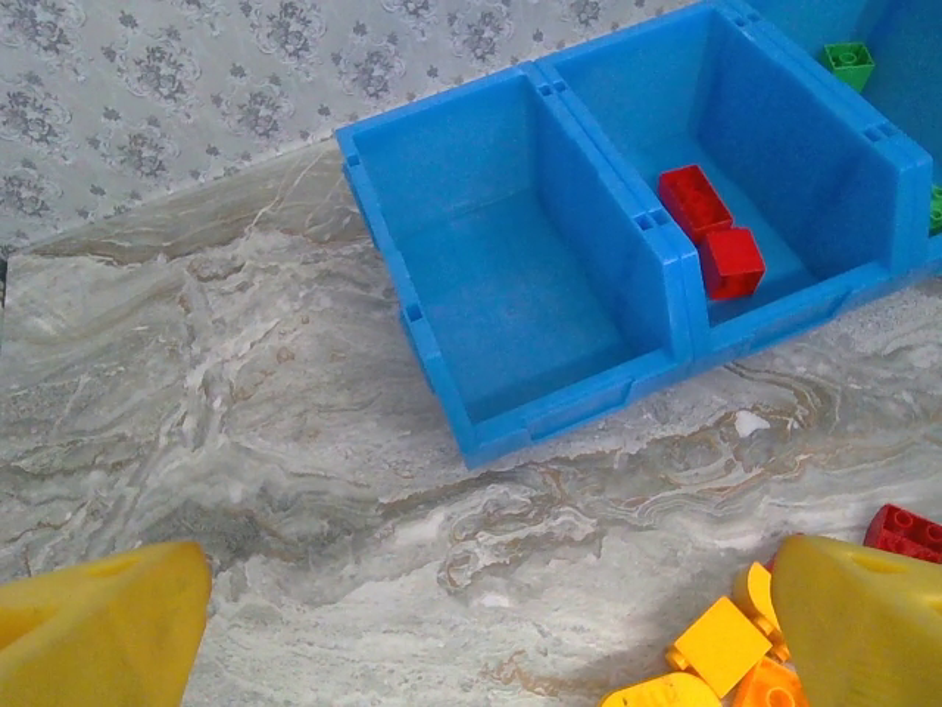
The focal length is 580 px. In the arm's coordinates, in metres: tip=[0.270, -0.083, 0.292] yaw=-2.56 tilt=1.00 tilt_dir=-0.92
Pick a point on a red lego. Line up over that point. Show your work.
Red lego: at (692, 199)
Spot straight below the gripper: (544, 670)
Offset right in the picture ≈ 0.135 m
Offset up in the picture ≈ 0.318 m
Picture right, in the arm's axes = (cos(yaw), sin(yaw)) = (cos(-2.56), sin(-2.56)) = (-0.836, -0.549)
Picture up, in the arm's axes = (-sin(yaw), cos(yaw)) = (0.549, -0.836)
Move = offset right × picture right + offset up × picture up = 0.135 × (-0.836, -0.549) + 0.318 × (0.549, -0.836) = (0.062, -0.340) m
New position = tip + move = (0.270, -0.083) + (0.062, -0.340) = (0.332, -0.423) m
Length of the move = √(0.062² + (-0.340)²) = 0.346 m
Lined up to begin with (within 0.02 m)? 0.346 ≥ 0.02, so no
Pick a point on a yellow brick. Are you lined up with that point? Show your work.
Yellow brick: at (721, 647)
Spot straight below the gripper: (544, 670)
Offset right in the picture ≈ 0.093 m
Offset up in the picture ≈ 0.008 m
Picture right, in the arm's axes = (cos(yaw), sin(yaw)) = (cos(-2.56), sin(-2.56)) = (-0.836, -0.549)
Picture up, in the arm's axes = (-sin(yaw), cos(yaw)) = (0.549, -0.836)
Move = offset right × picture right + offset up × picture up = 0.093 × (-0.836, -0.549) + 0.008 × (0.549, -0.836) = (-0.073, -0.058) m
New position = tip + move = (0.270, -0.083) + (-0.073, -0.058) = (0.197, -0.141) m
Length of the move = √((-0.073)² + (-0.058)²) = 0.093 m
Lined up (within 0.02 m)? 0.093 ≥ 0.02, so no
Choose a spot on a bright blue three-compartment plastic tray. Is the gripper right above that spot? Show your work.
Bright blue three-compartment plastic tray: at (548, 280)
Spot straight below the gripper: (544, 670)
Offset right in the picture ≈ 0.020 m
Offset up in the picture ≈ 0.268 m
Picture right, in the arm's axes = (cos(yaw), sin(yaw)) = (cos(-2.56), sin(-2.56)) = (-0.836, -0.549)
Picture up, in the arm's axes = (-sin(yaw), cos(yaw)) = (0.549, -0.836)
Move = offset right × picture right + offset up × picture up = 0.020 × (-0.836, -0.549) + 0.268 × (0.549, -0.836) = (0.130, -0.235) m
New position = tip + move = (0.270, -0.083) + (0.130, -0.235) = (0.400, -0.318) m
Length of the move = √(0.130² + (-0.235)²) = 0.269 m
Lined up (within 0.02 m)? 0.269 ≥ 0.02, so no
